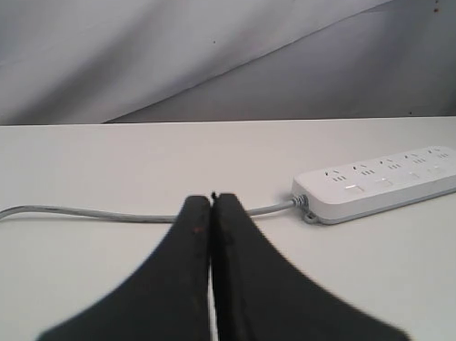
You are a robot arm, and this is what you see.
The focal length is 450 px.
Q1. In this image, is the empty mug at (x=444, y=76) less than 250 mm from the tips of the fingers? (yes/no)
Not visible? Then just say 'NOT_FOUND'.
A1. NOT_FOUND

Q2. What's the distance to the power strip at (x=390, y=184) from the camera position? Use mm. Number only. Not visible? Then just say 'NOT_FOUND'.
A2. 515

